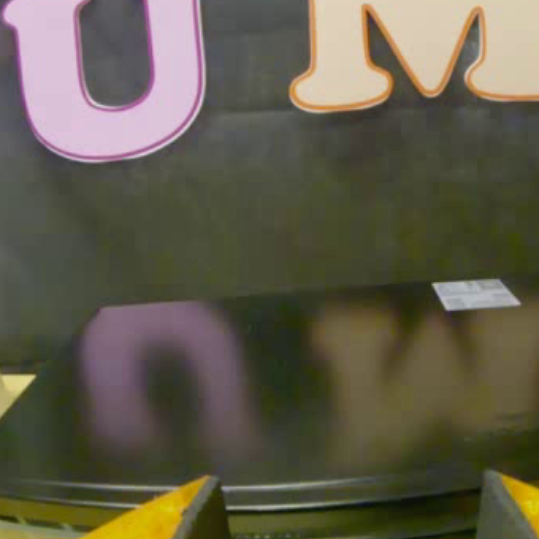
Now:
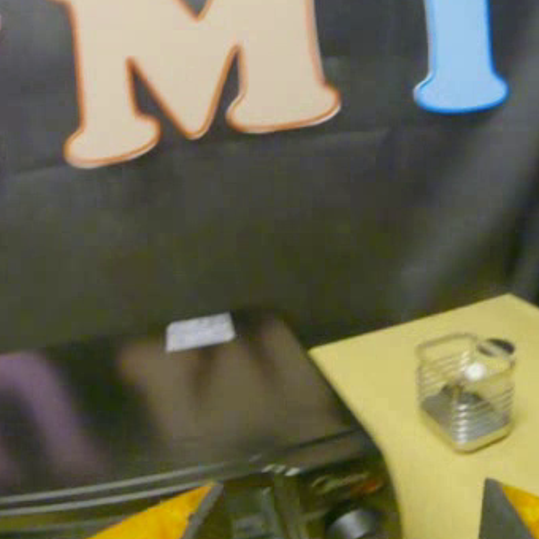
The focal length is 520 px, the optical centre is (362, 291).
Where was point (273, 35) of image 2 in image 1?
[513, 3]
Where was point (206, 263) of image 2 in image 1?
[420, 235]
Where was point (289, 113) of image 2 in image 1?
[526, 85]
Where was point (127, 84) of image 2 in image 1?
[362, 32]
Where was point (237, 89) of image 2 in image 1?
[475, 52]
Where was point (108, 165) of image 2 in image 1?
[334, 114]
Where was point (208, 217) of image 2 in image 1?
[433, 185]
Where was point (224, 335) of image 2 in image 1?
[507, 300]
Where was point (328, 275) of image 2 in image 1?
out of view
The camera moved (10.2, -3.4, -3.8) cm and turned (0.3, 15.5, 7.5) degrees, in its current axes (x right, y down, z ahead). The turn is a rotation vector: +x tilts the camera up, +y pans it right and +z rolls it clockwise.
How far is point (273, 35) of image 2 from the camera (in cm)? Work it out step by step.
In image 1: (513, 3)
Lens distortion: too large to triangulate
Estimated depth ≈ 59.3 cm
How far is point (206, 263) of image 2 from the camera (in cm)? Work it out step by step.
In image 1: (420, 235)
Lens distortion: too large to triangulate
Estimated depth ≈ 68.0 cm
